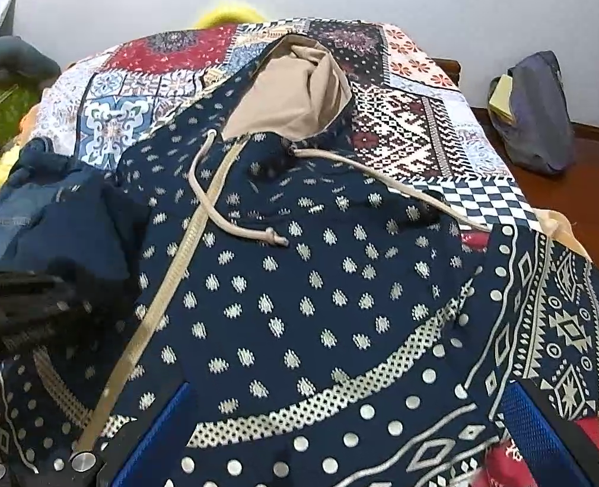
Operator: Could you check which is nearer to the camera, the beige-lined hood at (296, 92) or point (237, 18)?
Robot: The beige-lined hood at (296, 92)
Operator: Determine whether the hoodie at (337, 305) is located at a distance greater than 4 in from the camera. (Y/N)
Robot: Y
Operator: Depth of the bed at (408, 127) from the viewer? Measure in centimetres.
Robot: 44.1 cm
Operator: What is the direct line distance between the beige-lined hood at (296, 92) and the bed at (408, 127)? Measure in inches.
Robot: 6.0 in
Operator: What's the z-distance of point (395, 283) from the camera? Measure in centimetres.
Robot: 24.0 cm
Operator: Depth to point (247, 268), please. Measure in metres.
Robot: 0.255 m
